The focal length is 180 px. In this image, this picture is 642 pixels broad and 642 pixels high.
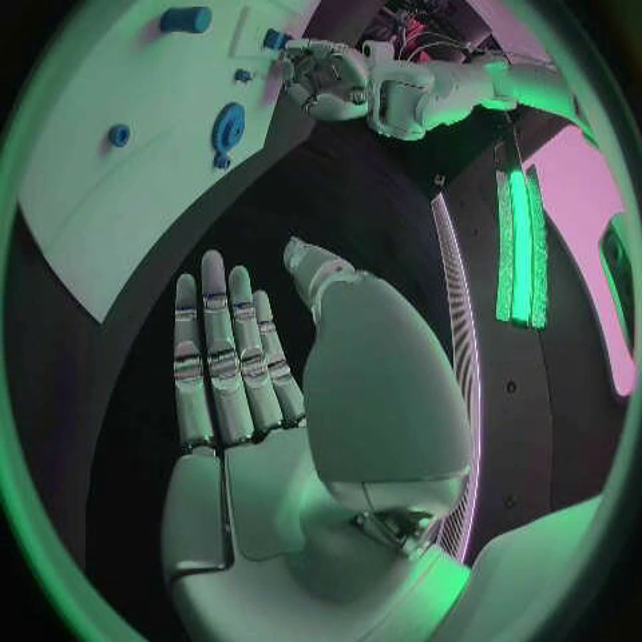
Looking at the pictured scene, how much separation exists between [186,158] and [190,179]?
0.031 m

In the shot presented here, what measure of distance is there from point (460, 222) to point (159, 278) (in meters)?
2.824

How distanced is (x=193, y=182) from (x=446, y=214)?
296.1cm

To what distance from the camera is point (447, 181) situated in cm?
194.7

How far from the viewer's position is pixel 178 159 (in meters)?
0.131

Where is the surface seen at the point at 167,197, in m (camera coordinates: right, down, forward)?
(-0.172, -0.115, 0.147)

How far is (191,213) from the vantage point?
223mm

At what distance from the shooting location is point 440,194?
213.6cm

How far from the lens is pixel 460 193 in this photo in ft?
5.771

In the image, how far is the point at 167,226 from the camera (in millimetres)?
171

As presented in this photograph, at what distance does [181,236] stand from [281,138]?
0.330 m

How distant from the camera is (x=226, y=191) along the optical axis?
0.291 metres

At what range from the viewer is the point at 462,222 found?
1.746 metres

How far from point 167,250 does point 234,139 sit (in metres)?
0.159

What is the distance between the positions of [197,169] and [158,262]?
0.383 ft

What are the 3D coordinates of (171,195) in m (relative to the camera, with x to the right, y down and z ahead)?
(-0.171, -0.118, 0.152)

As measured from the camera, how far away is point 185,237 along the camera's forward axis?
0.233 m

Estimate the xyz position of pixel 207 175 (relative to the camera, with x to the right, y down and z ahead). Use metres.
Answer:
(-0.156, -0.167, 0.198)
